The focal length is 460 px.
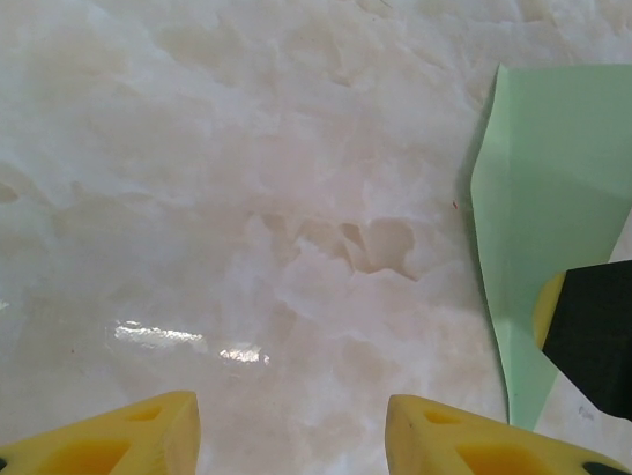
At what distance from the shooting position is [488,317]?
233 mm

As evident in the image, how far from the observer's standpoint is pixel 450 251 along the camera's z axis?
227 millimetres

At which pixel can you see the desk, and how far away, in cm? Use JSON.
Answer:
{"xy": [160, 142], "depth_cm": 16.6}

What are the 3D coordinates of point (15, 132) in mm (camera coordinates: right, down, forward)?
(-99, -35, 144)

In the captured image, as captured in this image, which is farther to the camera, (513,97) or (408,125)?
(513,97)

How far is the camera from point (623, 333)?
15.2 cm

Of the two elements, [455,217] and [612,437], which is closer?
[455,217]

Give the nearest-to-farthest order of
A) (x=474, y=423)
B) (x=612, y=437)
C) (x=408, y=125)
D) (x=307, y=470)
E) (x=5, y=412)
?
(x=474, y=423) → (x=5, y=412) → (x=307, y=470) → (x=408, y=125) → (x=612, y=437)

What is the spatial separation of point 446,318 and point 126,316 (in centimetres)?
14.5

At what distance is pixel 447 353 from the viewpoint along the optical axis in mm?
217

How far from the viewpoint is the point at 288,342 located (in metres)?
0.179

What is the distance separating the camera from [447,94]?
0.242m

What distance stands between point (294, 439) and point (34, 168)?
0.136m

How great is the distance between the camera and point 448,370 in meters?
0.216

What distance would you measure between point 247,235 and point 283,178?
0.095 ft

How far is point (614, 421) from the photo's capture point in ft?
0.889

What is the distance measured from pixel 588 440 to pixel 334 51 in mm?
250

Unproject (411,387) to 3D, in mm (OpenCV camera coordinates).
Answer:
(43, 67, 204)
